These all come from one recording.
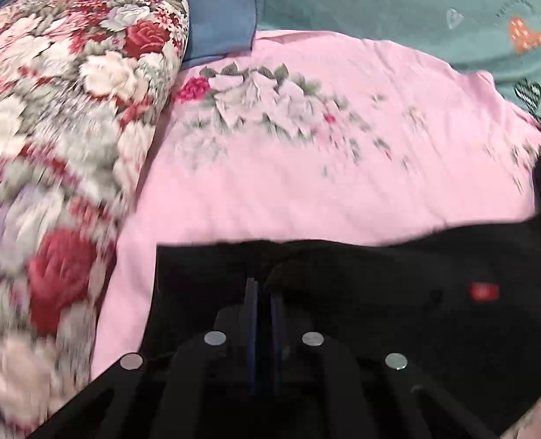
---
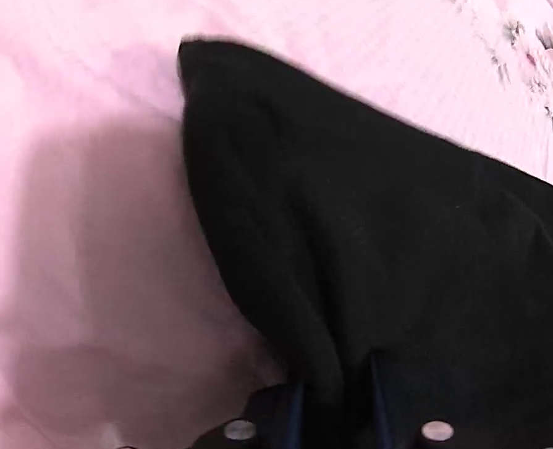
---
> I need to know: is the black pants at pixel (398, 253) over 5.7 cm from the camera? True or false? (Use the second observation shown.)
True
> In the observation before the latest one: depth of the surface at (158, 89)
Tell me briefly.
Depth: 26.6 cm.
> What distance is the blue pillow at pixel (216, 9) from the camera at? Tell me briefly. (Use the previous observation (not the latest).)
33.8 cm from the camera.
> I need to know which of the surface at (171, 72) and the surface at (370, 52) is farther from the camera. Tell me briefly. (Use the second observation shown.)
the surface at (370, 52)
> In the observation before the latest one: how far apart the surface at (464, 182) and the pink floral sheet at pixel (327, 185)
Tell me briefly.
Estimated: 21.7 cm.
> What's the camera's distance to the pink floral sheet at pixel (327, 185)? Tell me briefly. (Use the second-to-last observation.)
Approximately 28.2 cm.
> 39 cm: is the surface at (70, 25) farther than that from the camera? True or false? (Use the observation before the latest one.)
False
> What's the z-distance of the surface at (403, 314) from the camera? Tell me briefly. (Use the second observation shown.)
I'd say 13.4 cm.
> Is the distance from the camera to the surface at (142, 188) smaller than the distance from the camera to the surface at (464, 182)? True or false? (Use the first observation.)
True
